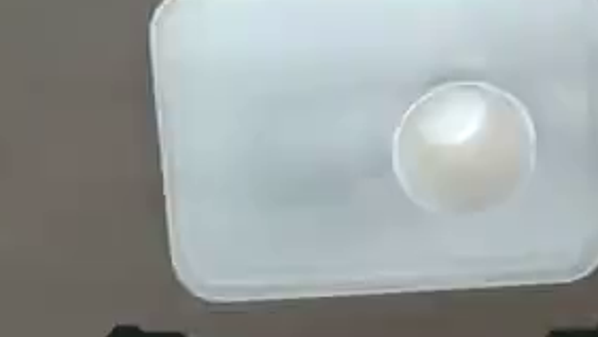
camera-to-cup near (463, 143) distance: 560 mm
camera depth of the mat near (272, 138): 552 mm
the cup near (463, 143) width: 96 mm
